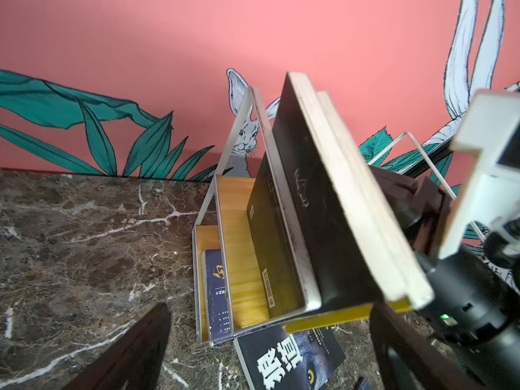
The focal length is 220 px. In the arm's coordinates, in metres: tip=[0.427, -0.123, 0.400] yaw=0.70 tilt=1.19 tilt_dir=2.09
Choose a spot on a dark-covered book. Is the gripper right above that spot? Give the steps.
Dark-covered book: at (303, 202)
Going straight down, the gripper lands at: (172, 366)
Gap right in the image ≈ 0.035 m
Gap up in the image ≈ 0.073 m
Image right, in the arm's axes = (cos(yaw), sin(yaw)) = (cos(0.70), sin(0.70)) = (0.765, 0.644)
Image up, in the arm's axes = (-sin(yaw), cos(yaw)) = (-0.644, 0.765)
Move = gap right × image right + gap up × image up = 0.035 × (0.765, 0.644) + 0.073 × (-0.644, 0.765) = (-0.020, 0.078) m
Target = tip + move = (0.427, -0.123) + (-0.020, 0.078) = (0.407, -0.045) m
Distance to move = √((-0.020)² + 0.078²) = 0.081 m
Lined up (within 0.02 m)? 0.081 ≥ 0.02, so no
